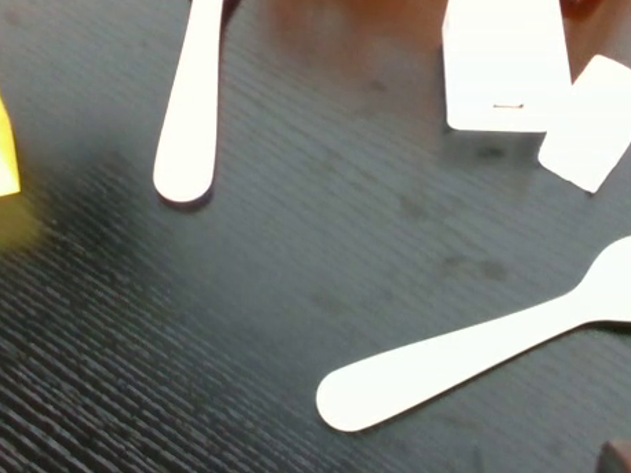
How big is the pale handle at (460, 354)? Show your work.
Physical size ≈ 10.5 cm
Edges: (320, 411), (578, 308)
Size in pixels = √((578 - 320)² + (411 - 308)²) = 278 px
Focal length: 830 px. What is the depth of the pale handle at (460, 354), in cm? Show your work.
Distance = focal length × physical size / size in pixels = 830 × 10.5 / 278 = 31.3 cm
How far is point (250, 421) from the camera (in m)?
0.289
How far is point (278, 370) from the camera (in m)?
0.299
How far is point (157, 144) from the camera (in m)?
0.344
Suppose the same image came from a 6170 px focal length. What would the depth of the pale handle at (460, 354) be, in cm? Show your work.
Distance = focal length × physical size / size in pixels = 6170 × 10.5 / 278 = 233.0 cm
